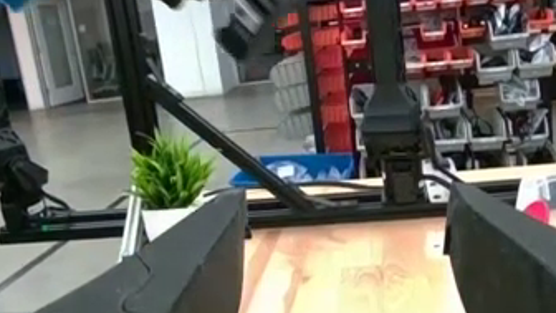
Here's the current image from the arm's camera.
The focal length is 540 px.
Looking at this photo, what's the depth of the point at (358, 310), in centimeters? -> I'd say 54.4 centimeters.
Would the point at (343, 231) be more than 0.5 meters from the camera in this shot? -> yes
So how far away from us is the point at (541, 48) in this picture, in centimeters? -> Maybe 210.3 centimeters.
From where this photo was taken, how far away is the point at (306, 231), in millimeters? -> 752 millimeters.
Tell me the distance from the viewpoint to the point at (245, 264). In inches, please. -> Somewhere near 26.9 inches.
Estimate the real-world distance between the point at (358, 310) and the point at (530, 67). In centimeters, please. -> Straight line: 187.7 centimeters.
